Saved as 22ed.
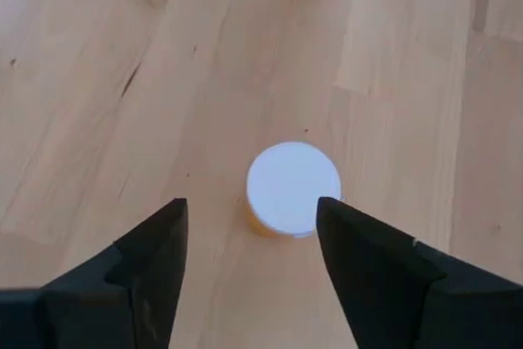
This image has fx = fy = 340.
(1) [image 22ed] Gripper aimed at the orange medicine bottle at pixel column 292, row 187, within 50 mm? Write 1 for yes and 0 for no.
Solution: 1
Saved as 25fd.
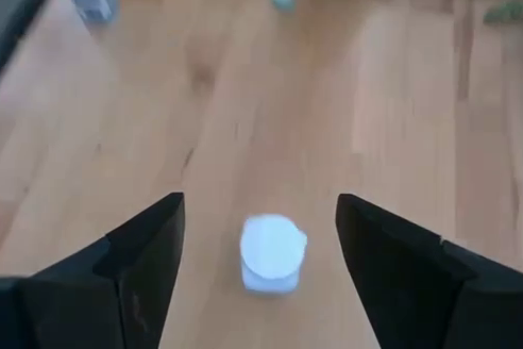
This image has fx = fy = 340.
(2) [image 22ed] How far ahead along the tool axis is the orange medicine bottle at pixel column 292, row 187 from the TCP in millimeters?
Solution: roughly 50 mm
